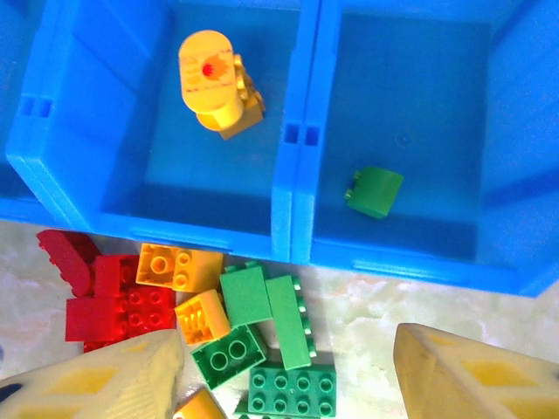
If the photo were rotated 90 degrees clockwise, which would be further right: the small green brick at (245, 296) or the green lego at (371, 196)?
the green lego
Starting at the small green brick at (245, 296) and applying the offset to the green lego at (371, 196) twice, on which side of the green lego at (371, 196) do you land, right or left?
right
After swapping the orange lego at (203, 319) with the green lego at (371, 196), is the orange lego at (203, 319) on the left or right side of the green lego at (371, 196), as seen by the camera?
right
